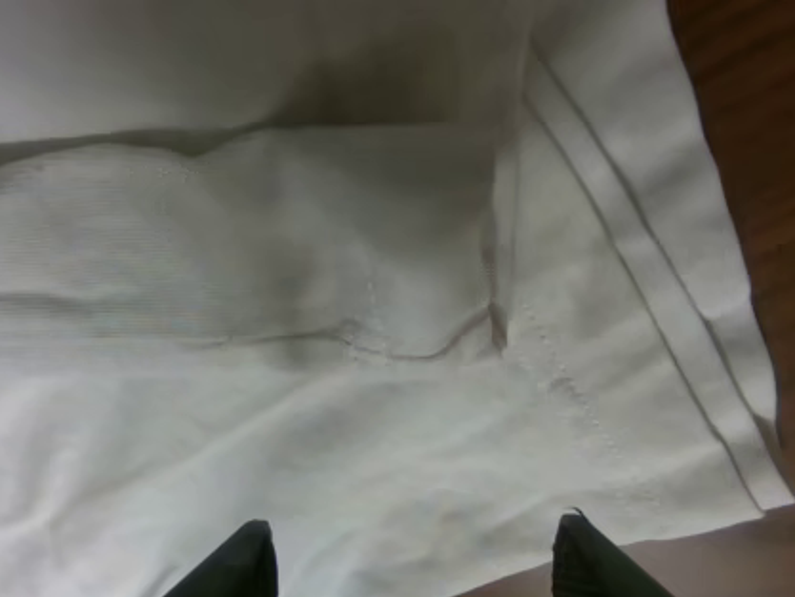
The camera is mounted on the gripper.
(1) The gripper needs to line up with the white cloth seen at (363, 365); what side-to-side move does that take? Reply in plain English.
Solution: Looks like 0.9 cm to the left.
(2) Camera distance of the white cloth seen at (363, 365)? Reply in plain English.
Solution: Estimated at 12.3 cm.
